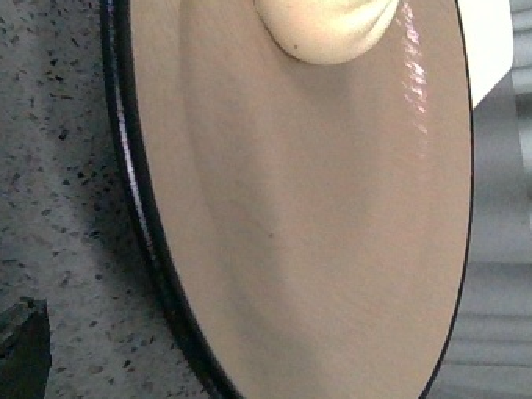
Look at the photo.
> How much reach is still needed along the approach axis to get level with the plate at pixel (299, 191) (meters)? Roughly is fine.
0.11 meters.
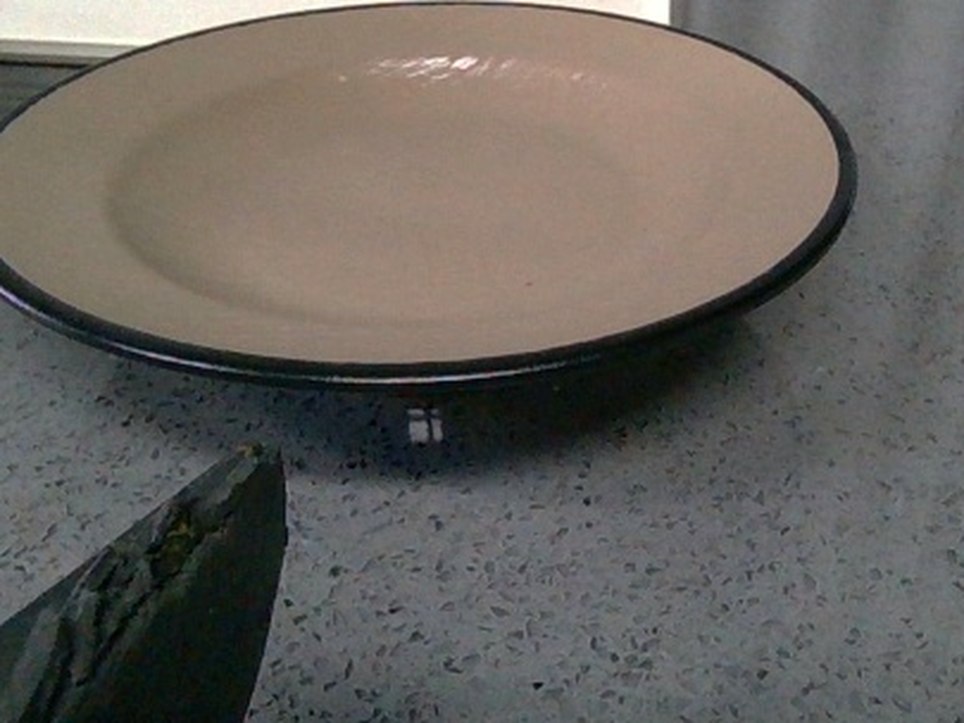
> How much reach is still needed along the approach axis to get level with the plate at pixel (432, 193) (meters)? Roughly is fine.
0.18 meters.
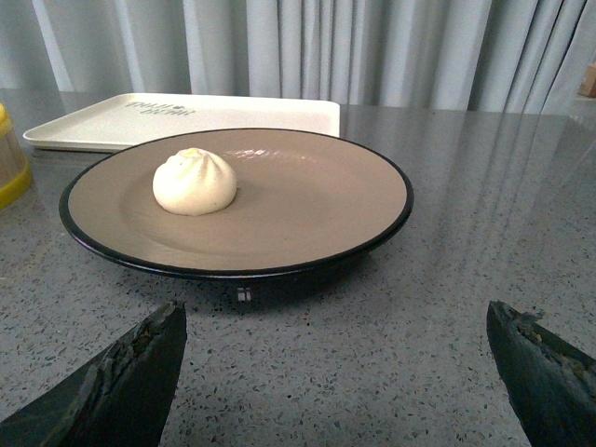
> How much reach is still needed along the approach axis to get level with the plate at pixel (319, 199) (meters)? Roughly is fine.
0.18 meters.
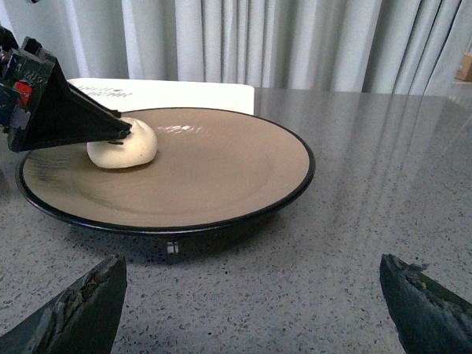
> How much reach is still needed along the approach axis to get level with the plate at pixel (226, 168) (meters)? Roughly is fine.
0.18 meters.
